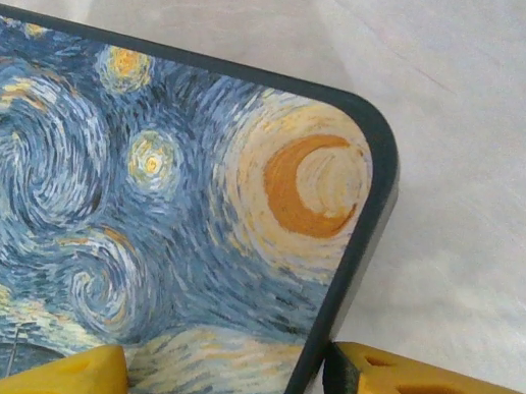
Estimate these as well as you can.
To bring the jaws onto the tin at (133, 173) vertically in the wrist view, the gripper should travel 4 cm up.
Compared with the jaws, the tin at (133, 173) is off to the left.
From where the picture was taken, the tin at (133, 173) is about 9 cm away.
